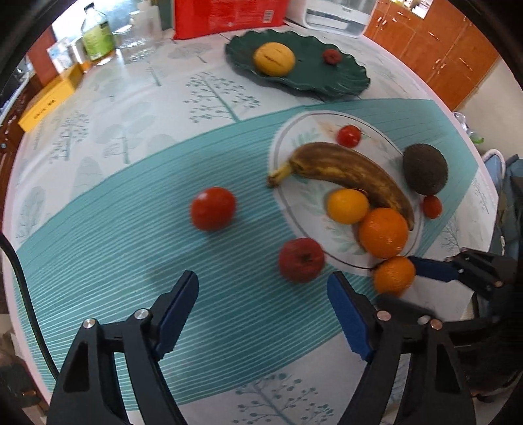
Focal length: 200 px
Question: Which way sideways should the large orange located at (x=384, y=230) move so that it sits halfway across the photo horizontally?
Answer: left

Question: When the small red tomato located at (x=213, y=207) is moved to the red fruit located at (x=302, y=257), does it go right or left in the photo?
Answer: right

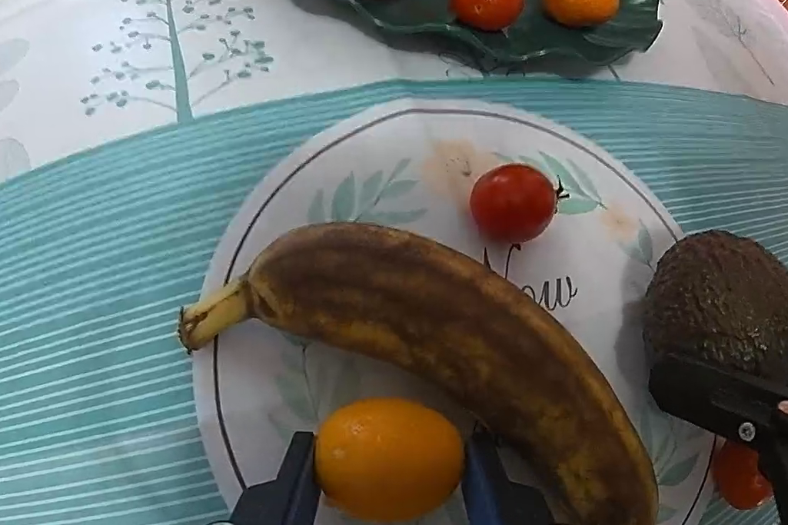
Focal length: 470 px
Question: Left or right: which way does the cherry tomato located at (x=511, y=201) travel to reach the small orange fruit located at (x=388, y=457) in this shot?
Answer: left

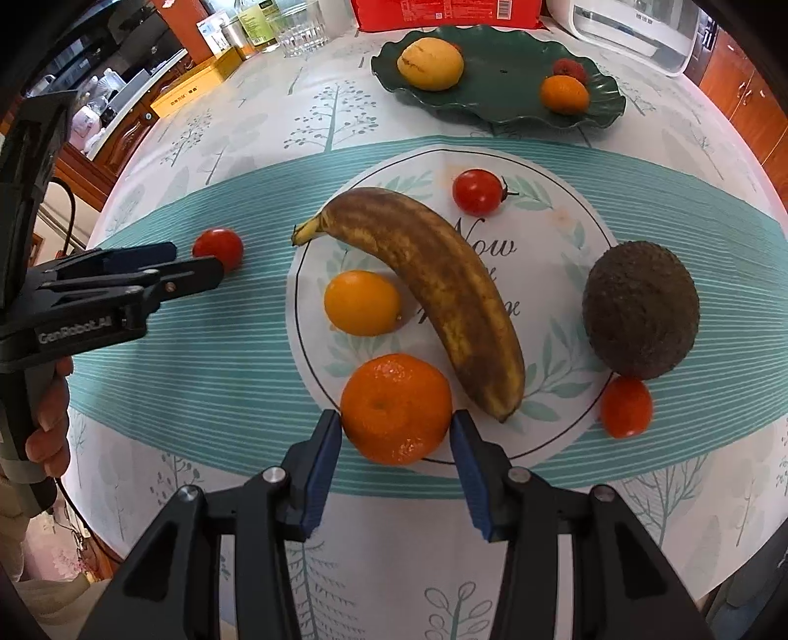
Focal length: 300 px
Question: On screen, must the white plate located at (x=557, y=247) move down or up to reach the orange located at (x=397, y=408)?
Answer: down

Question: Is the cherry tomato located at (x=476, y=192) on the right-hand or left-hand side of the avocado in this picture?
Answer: left

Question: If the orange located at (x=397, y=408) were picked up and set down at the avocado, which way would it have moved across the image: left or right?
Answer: right

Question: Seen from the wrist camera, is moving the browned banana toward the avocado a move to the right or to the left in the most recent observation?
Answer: right

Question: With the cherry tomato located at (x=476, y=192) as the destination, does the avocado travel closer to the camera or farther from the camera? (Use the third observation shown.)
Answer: farther

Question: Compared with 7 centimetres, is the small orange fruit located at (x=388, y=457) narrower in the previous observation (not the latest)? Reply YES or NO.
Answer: YES

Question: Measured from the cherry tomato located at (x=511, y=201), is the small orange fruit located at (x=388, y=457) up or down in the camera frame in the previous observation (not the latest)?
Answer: down

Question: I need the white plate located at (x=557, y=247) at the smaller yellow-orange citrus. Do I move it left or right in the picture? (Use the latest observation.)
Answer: left

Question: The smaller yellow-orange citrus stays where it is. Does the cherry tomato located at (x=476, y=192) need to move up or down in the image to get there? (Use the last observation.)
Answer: down

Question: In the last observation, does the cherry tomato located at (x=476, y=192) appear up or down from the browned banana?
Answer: up

